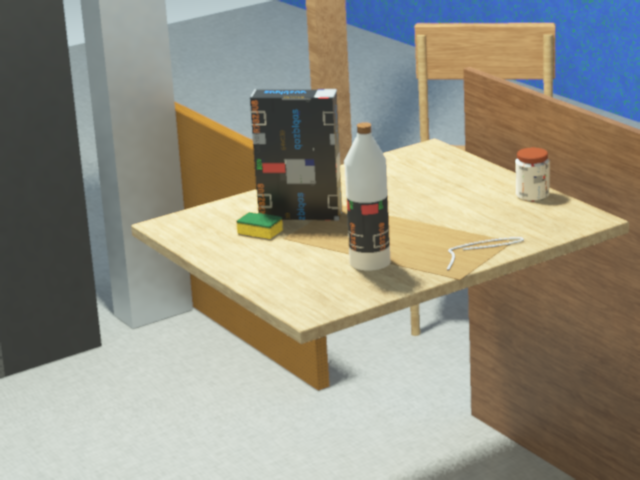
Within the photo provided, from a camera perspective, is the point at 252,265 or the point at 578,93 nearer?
the point at 252,265

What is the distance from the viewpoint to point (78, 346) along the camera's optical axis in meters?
5.369

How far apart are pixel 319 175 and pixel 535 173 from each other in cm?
49.4

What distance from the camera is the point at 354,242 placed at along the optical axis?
12.398 ft

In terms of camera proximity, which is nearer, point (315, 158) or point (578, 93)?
point (315, 158)

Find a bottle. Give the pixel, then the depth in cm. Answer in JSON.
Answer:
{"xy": [367, 202], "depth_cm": 372.9}

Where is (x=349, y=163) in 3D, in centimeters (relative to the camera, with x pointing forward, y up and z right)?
(371.6, 15.9, 6.1)

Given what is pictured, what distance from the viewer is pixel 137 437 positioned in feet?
16.044

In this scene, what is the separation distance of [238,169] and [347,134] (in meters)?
0.916

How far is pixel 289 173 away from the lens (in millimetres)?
4025

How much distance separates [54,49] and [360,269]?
1599 mm

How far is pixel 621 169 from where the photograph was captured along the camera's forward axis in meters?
4.098

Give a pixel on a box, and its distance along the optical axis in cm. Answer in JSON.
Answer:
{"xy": [297, 154], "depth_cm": 400.3}

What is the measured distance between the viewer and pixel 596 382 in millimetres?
4388

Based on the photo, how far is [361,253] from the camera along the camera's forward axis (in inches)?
148.78

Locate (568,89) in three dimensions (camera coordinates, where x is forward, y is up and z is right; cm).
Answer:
(728.2, 61.2, 101.1)

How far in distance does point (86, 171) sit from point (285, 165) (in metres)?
2.912

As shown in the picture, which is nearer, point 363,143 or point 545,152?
point 363,143

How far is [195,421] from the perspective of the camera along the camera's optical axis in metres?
4.956
